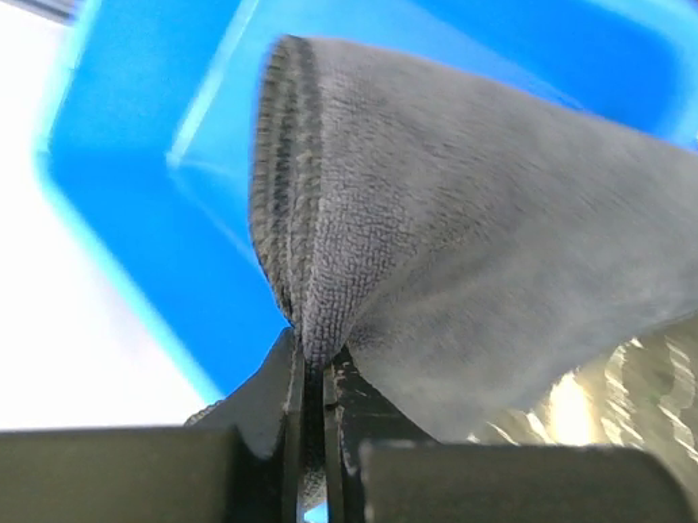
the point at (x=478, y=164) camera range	13.9 cm
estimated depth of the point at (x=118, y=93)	44.0 cm
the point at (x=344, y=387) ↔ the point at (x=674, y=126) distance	17.9 cm
